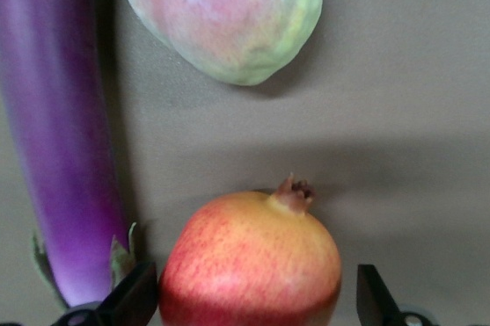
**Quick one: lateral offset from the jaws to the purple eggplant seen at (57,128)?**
left: 85 millimetres

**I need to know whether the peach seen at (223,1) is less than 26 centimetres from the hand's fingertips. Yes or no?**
yes

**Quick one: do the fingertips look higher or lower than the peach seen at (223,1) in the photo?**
lower

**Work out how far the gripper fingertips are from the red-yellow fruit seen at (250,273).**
43 millimetres

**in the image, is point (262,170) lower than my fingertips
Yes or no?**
no

